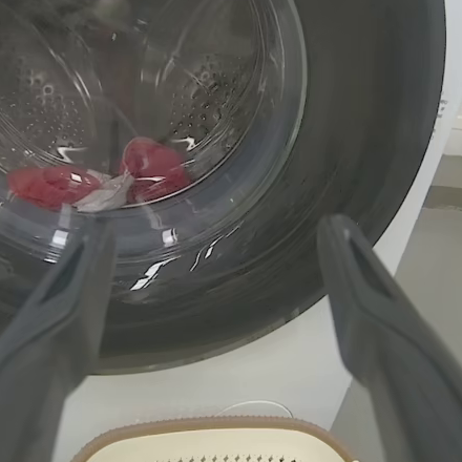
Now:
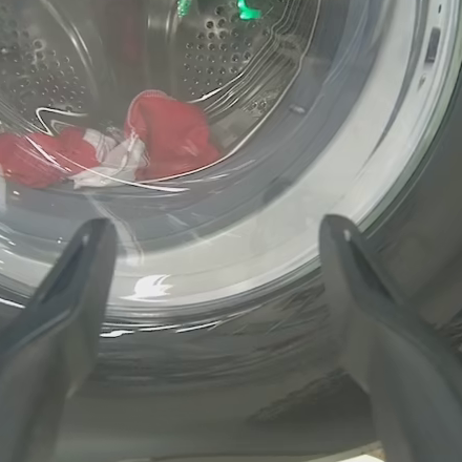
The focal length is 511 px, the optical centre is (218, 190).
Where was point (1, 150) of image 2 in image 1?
[25, 180]
